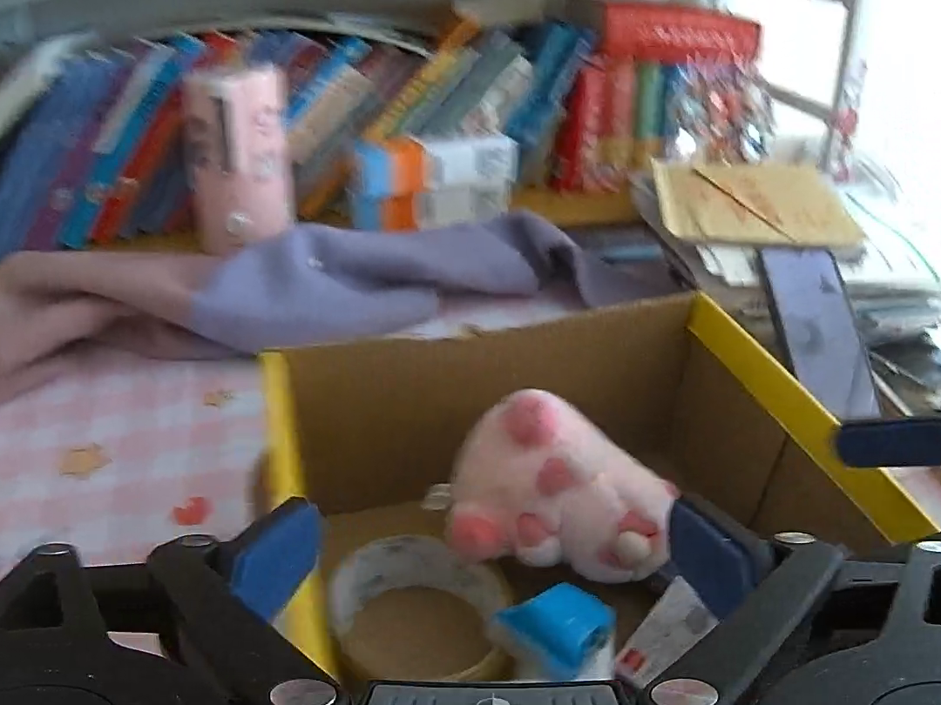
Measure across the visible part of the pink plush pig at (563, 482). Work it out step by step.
True size: about 7.0 cm
Edges: (551, 564), (575, 409)
Size in pixels = sqrt((575 - 551)^2 + (564 - 409)^2) = 157 px
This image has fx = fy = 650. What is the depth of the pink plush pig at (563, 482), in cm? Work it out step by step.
Distance from the camera = focal length * true size / size in pixels = 650 * 7.0 / 157 = 29.0 cm
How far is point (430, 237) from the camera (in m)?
0.54
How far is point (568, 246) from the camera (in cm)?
54.7
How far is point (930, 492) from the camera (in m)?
0.39
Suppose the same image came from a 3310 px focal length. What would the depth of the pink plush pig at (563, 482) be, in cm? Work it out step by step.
Distance from the camera = focal length * true size / size in pixels = 3310 * 7.0 / 157 = 147.6 cm
